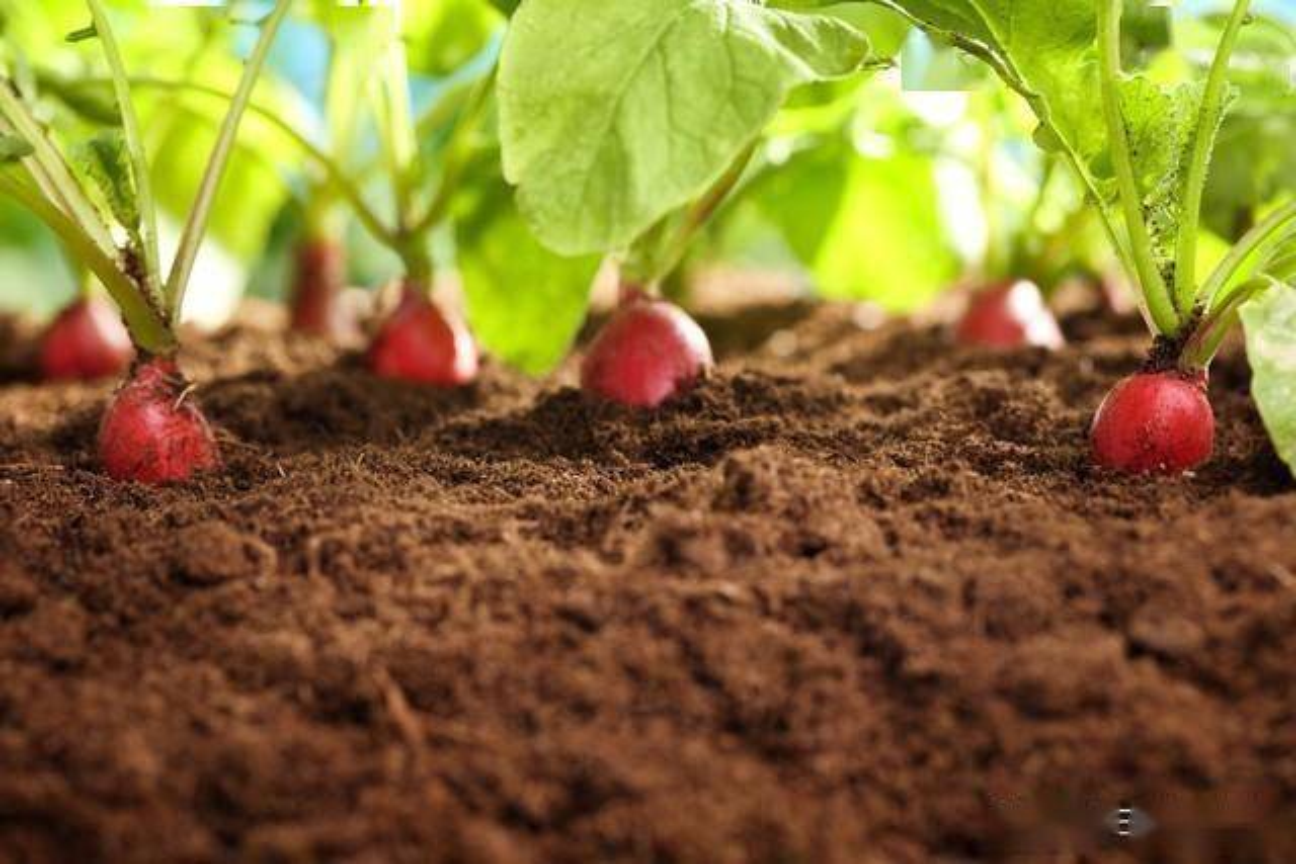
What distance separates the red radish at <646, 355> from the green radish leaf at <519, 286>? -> My estimate is 7.2 cm.
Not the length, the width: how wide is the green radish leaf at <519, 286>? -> I'd estimate 3.3 cm.
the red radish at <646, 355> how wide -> 2.7 cm, roughly.
